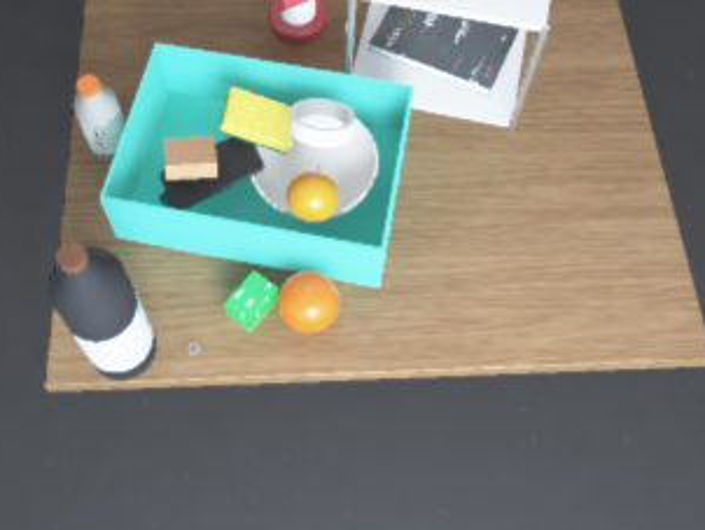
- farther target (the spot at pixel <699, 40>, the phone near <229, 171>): The spot at pixel <699, 40>.
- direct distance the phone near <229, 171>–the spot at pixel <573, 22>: 63 cm.
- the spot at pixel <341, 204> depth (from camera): 131 cm.
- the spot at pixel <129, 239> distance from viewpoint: 130 cm.
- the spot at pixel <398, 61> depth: 142 cm.
